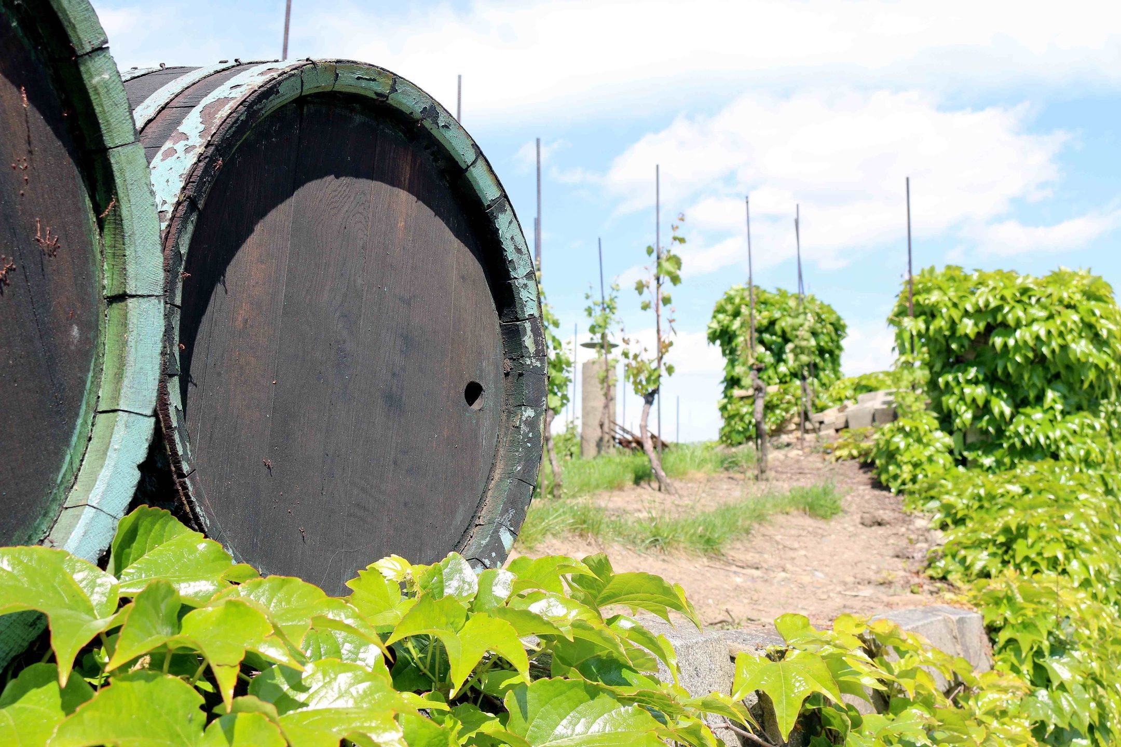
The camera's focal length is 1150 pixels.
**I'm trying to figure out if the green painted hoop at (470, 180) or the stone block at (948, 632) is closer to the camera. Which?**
green painted hoop

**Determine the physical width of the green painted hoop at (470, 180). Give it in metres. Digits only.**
0.636

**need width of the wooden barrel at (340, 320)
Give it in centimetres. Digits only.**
62.8

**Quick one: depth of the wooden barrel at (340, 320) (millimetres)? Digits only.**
1410

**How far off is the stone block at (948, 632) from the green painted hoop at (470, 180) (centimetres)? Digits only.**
147.6

